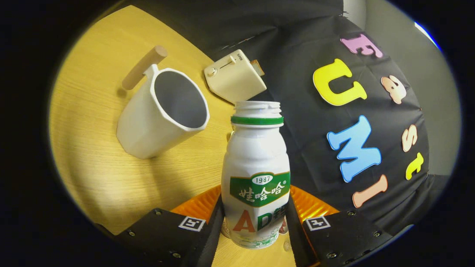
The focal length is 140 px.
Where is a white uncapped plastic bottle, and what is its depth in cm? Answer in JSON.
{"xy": [256, 172], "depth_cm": 8.7}
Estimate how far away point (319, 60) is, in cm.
66.6
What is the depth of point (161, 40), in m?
0.273
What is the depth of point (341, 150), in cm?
62.0
